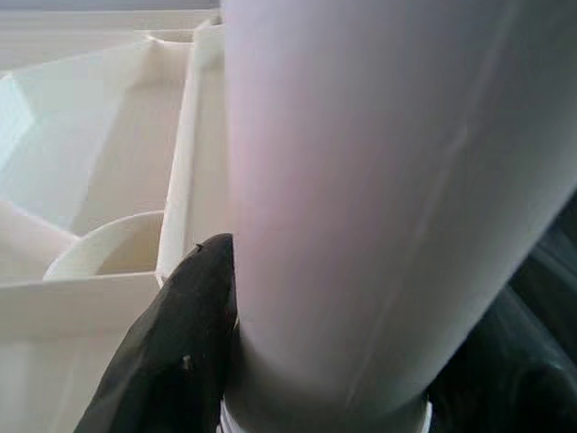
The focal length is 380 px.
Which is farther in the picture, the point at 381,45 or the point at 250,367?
the point at 250,367

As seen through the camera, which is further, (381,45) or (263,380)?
(263,380)

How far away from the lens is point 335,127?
0.048 meters

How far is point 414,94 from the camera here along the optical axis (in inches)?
1.70

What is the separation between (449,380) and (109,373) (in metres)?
0.052

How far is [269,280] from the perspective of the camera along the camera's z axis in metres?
0.054

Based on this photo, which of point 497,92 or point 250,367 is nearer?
point 497,92

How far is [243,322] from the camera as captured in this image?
2.44 inches

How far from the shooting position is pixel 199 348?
2.30 inches

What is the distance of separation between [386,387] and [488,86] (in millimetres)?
44

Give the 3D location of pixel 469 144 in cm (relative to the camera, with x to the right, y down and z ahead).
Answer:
(2.1, -0.8, 4.5)

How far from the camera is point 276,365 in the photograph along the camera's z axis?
0.194ft

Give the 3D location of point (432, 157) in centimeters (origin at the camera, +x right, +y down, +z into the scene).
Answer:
(1.7, -0.7, 4.7)

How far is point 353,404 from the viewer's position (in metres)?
0.060

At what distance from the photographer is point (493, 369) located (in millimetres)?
57

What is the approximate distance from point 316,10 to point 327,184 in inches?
0.82

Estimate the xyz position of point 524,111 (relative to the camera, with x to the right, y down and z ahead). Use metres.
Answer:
(0.026, -0.012, 0.043)

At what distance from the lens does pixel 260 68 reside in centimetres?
4.9
